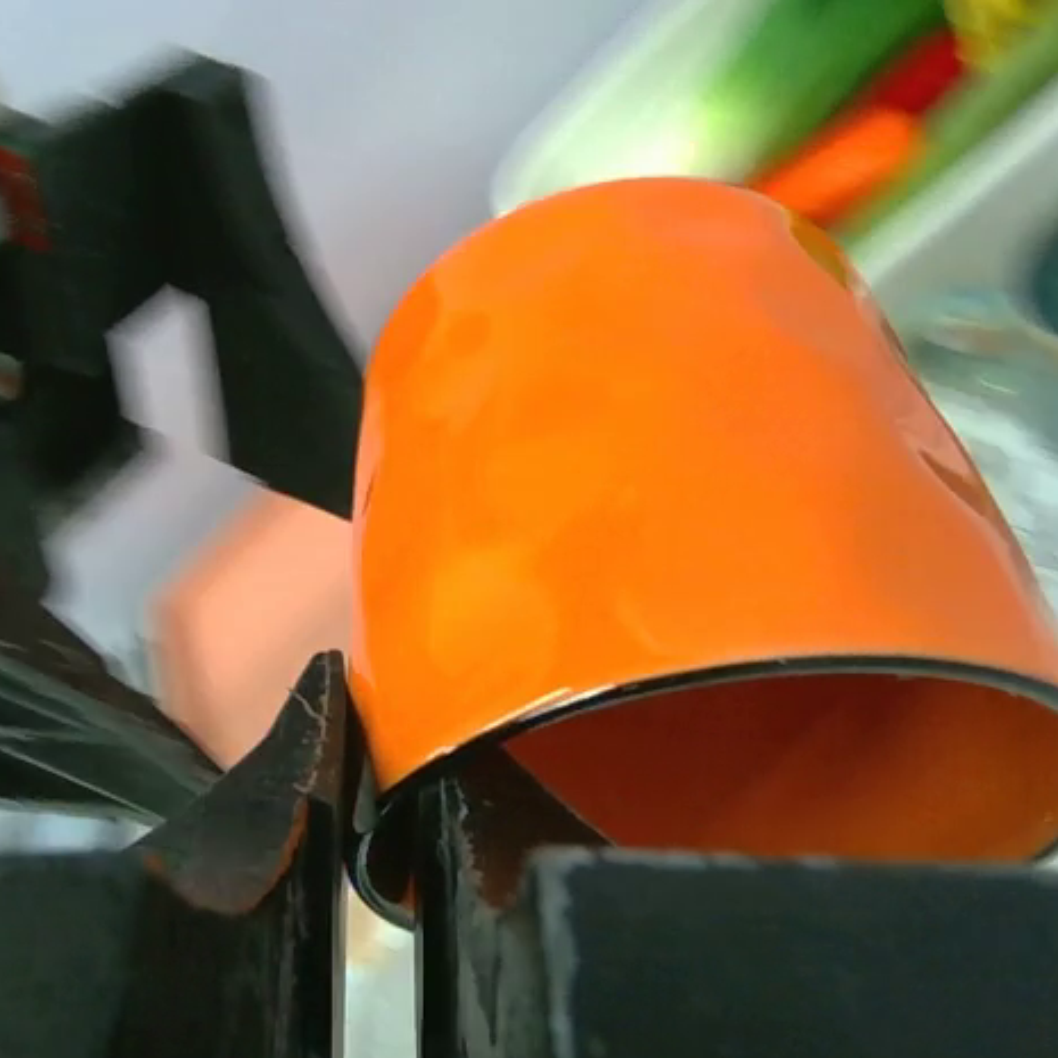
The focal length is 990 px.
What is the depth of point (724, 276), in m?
0.12
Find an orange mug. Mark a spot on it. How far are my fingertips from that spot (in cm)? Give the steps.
Where the fingertips would meet: at (383, 678), depth ≈ 14.9 cm
Orange mug: at (697, 601), depth ≈ 9.4 cm
Forward = object depth - fingertip depth = 9.4 - 14.9 = -5.5 cm
Right of the fingertips ≈ 3.0 cm
Down from the fingertips ≈ -1.4 cm
Total distance = √(forward² + right² + down²) = √((-5.5)² + 3.0² + (-1.4)²) = 6.4 cm
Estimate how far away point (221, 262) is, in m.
0.22
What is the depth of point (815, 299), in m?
0.12
